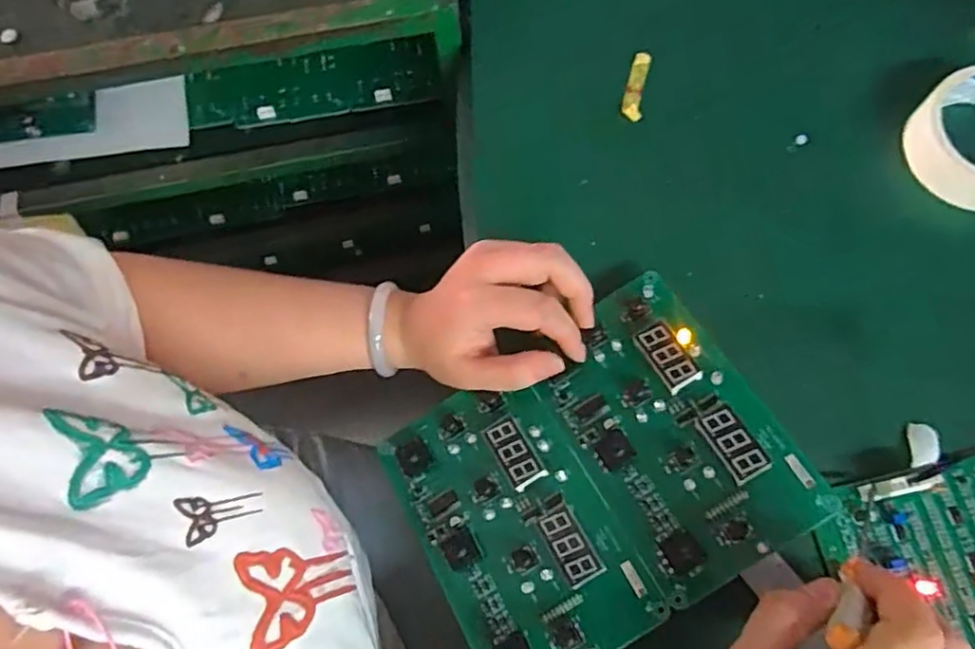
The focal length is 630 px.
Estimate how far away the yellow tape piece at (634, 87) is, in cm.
43.7
